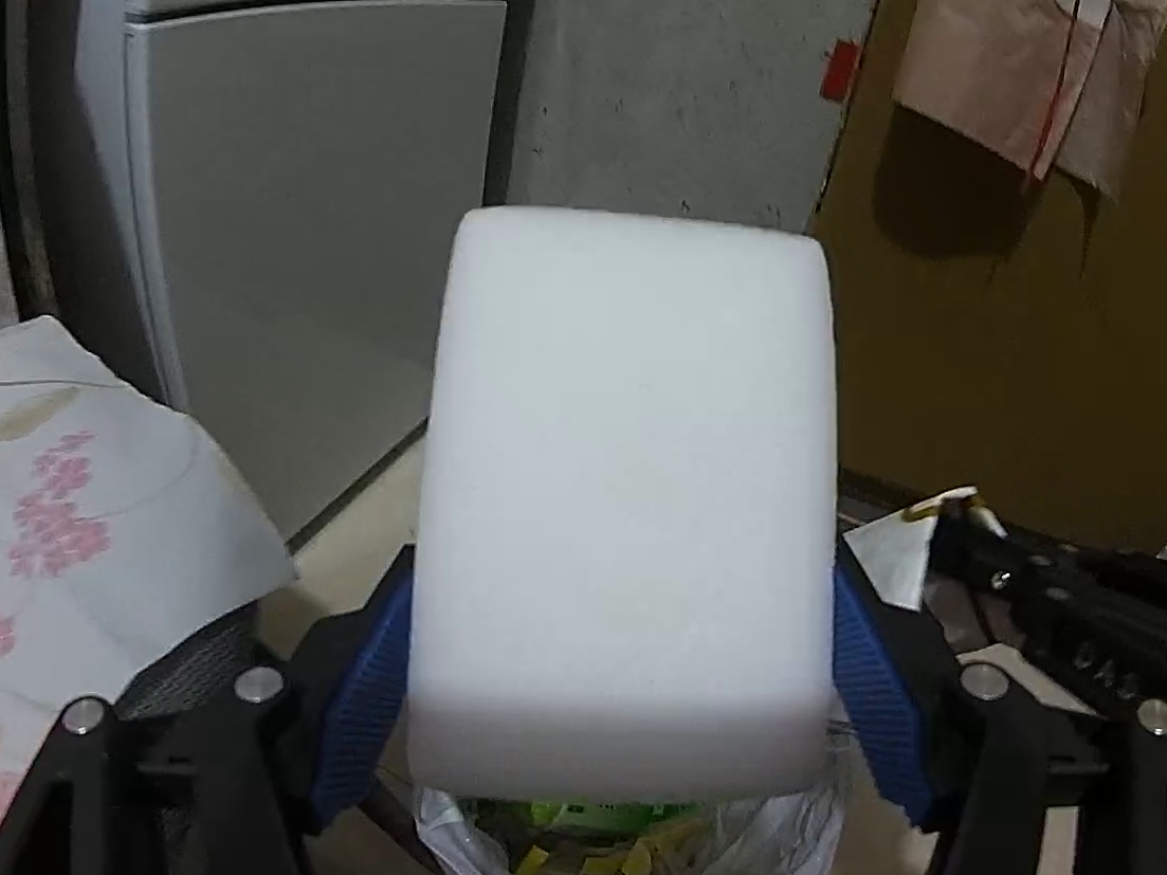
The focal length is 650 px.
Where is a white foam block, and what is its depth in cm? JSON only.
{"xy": [624, 603], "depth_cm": 9.6}
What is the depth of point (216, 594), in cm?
16.6
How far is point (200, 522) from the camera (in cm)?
18.4
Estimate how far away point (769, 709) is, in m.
0.094
